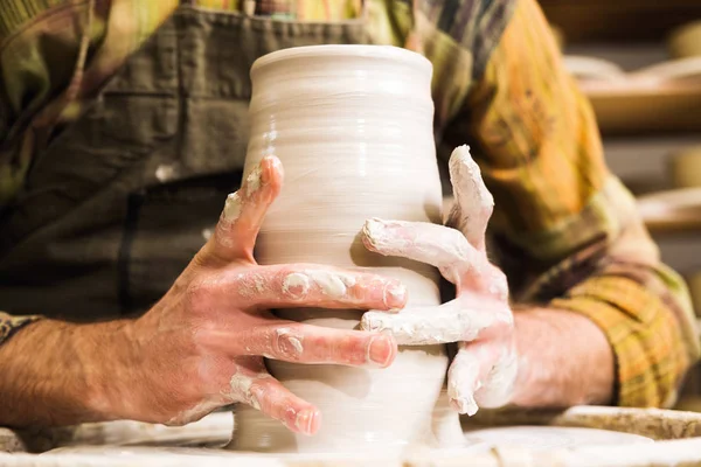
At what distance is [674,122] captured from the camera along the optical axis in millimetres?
2285

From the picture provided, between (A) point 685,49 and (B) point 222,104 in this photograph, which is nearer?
(B) point 222,104

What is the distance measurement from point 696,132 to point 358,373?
2208 mm

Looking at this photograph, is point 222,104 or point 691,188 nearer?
point 222,104

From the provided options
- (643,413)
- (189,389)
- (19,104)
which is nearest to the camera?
(189,389)

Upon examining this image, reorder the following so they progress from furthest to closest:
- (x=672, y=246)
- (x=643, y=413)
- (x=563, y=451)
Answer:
(x=672, y=246)
(x=643, y=413)
(x=563, y=451)

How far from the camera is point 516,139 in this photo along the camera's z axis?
1069 mm

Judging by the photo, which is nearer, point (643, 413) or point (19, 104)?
point (643, 413)

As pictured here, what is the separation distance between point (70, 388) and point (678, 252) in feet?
6.83

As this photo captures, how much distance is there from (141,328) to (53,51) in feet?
1.22

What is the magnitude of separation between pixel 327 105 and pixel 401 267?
0.41 feet

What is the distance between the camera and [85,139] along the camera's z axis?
867mm

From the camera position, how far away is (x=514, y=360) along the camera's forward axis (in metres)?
0.64

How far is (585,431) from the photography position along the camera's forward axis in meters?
0.64

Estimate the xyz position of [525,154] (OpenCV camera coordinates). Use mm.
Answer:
(242, -109, 1079)

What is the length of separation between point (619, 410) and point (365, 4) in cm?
50

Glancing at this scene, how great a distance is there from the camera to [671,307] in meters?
1.05

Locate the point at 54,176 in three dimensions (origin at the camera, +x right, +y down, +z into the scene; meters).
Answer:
(-0.33, -0.06, 0.88)

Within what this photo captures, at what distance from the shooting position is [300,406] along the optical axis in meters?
0.49

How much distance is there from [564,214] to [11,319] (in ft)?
2.41

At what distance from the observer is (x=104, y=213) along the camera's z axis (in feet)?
2.94

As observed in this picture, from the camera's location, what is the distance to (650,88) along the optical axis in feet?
6.56

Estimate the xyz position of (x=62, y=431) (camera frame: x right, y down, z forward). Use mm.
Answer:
(-262, 180, 710)
